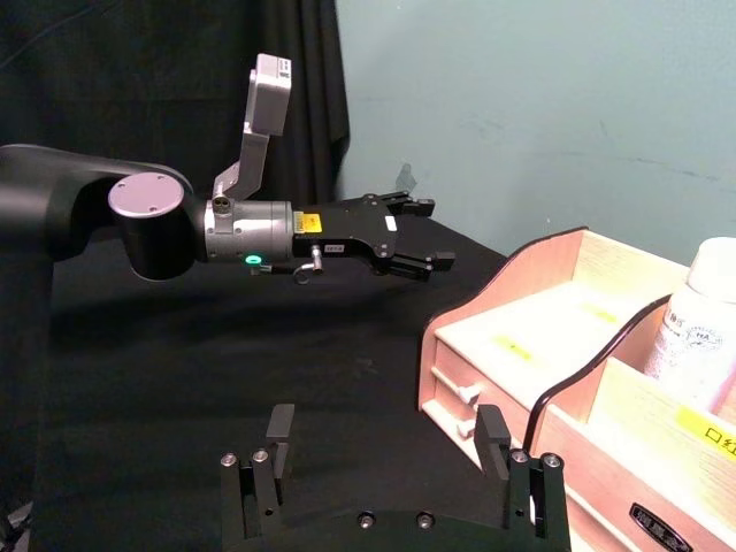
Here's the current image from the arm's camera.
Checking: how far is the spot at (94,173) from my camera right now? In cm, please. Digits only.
38.8
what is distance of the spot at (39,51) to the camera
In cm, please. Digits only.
69.6
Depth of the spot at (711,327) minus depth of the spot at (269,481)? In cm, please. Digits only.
12.3
